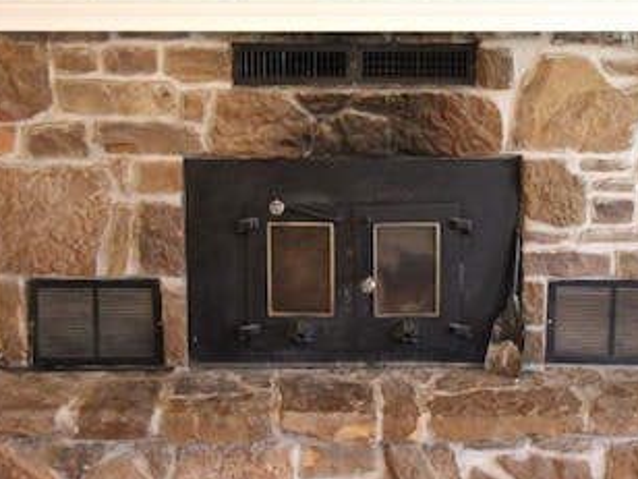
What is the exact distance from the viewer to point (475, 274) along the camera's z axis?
3.16m

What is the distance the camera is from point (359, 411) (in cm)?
288

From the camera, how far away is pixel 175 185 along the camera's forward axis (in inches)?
123

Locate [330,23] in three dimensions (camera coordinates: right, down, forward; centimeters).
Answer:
(3, -62, 284)

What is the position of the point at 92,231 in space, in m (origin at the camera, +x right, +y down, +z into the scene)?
(-0.71, -0.03, 3.16)

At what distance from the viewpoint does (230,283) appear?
3198 mm

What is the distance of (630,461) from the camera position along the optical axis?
9.46 ft

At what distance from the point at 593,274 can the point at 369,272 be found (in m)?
0.70

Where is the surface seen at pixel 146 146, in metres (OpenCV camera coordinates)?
(-0.54, -0.29, 3.10)

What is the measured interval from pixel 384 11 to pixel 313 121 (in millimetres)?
430

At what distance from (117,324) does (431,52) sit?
4.32 feet

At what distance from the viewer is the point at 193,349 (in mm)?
3242

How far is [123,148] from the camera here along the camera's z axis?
3115 mm

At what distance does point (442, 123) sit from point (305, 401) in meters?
0.93

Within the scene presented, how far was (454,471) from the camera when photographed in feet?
9.56

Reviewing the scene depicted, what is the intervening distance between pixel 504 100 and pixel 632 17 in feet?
1.47

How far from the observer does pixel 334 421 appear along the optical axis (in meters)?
2.87

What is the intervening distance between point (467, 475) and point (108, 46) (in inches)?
65.5
